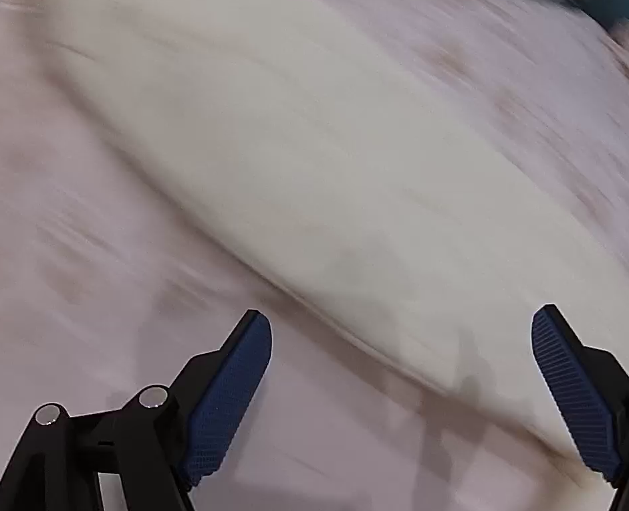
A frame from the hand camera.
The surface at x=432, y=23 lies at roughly 32.7 cm from the camera.
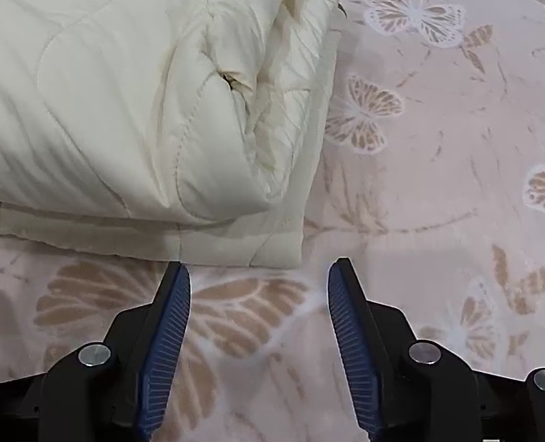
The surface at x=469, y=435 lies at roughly 5.9 cm from the camera.
